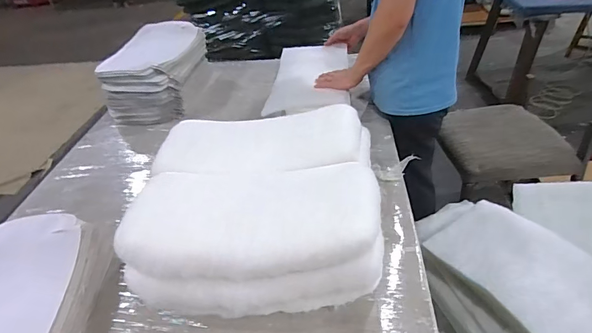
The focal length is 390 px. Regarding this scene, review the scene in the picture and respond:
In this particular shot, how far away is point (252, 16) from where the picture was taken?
238.0 centimetres

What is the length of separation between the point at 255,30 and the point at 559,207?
192.7 cm

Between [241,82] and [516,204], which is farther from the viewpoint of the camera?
[241,82]

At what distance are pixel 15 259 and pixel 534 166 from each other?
1.603 meters

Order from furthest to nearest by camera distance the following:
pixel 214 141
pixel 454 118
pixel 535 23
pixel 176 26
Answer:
pixel 535 23, pixel 454 118, pixel 176 26, pixel 214 141

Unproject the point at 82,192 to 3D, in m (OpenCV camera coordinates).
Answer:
(-0.596, 0.073, 1.092)

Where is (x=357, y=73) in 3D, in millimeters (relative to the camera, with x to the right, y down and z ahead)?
(178, -273, 1141)

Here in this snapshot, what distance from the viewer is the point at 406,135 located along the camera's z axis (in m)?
1.209

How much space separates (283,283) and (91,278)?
38.7cm

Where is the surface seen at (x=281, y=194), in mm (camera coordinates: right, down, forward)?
(-26, 50, 703)

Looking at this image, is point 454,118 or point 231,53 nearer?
point 454,118

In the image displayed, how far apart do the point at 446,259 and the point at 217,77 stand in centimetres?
107.5

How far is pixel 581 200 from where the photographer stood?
1.098 metres

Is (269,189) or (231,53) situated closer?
(269,189)

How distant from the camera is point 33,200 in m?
1.066

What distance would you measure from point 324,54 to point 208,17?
118.6cm

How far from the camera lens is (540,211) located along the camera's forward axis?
3.870ft

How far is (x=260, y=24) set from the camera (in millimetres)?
2418

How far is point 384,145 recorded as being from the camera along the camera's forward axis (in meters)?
1.072

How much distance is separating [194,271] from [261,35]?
2098 millimetres

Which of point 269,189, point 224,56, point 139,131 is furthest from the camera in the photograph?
point 224,56

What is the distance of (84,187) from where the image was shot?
1100 mm

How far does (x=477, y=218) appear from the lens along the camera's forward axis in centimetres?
116.9
